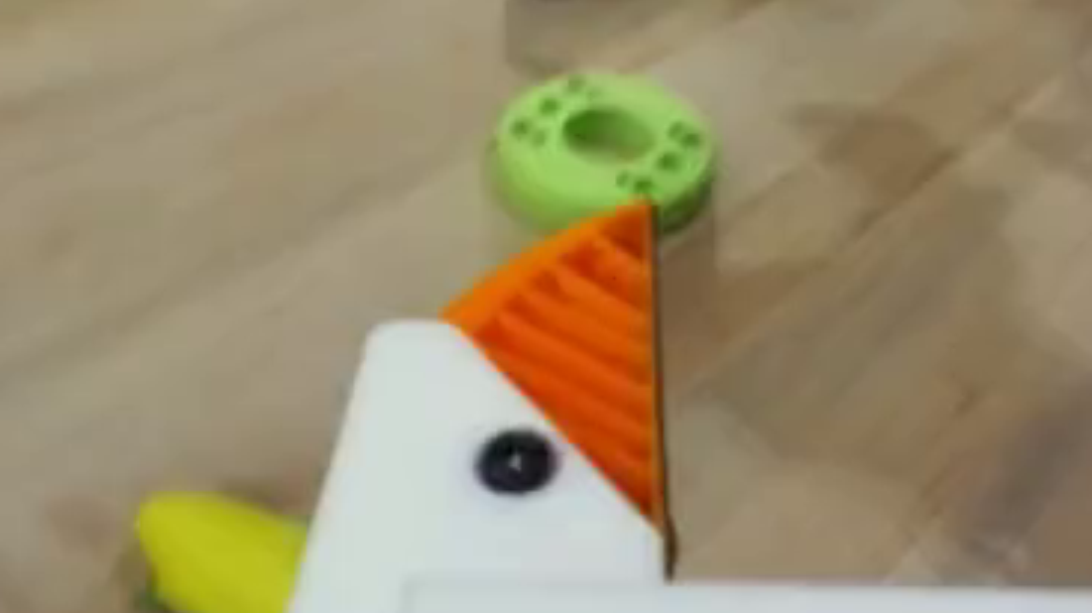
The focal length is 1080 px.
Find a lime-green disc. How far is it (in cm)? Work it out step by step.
Position in the image: (599, 144)
Opposite edges: (492, 151), (712, 151)
Span in the image = 712 − 492 = 220 px
True span ≈ 8.7 cm
Distance = focal length × true span / span in the image = 1080 × 8.7 / 220 = 42.7 cm
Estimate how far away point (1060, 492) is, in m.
0.36
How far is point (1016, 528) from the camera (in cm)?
35.0
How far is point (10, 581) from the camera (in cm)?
28.9
